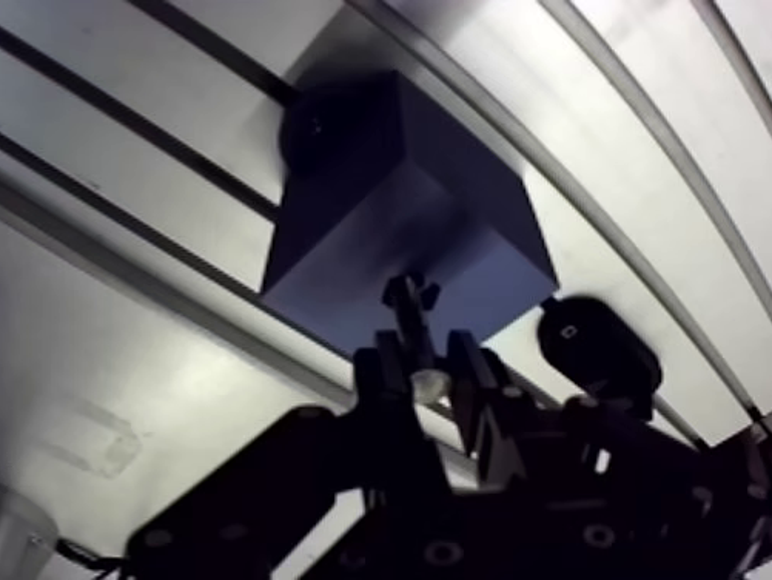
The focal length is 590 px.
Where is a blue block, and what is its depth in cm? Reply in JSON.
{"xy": [396, 201], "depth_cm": 17.3}
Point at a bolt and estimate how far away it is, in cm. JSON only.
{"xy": [412, 304], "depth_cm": 18.5}
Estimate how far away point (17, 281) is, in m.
0.287
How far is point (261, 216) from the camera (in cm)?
26.5
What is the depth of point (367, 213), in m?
0.176
